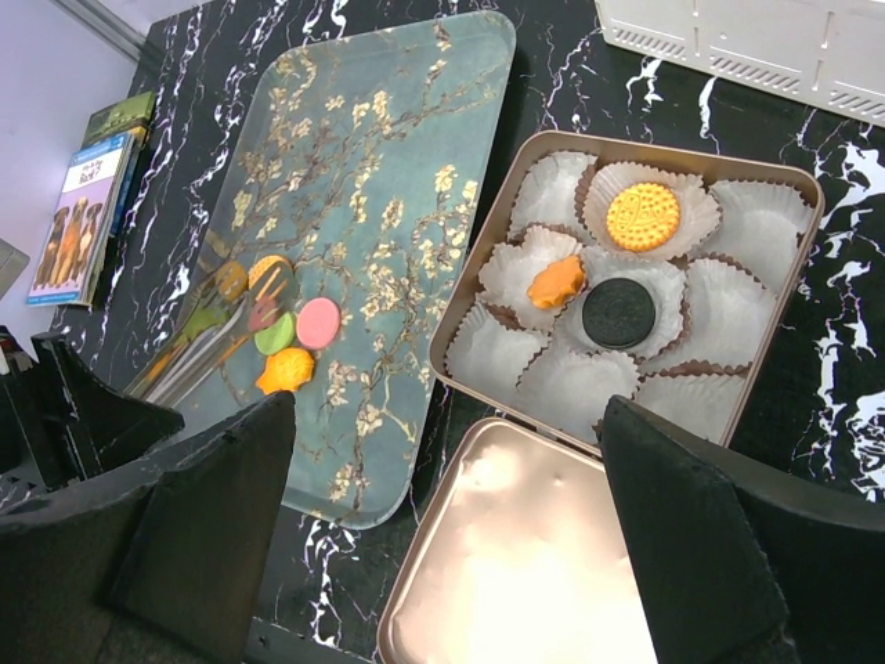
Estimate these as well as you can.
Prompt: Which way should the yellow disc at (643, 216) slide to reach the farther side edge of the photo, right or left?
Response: left

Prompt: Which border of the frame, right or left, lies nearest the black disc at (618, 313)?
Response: right

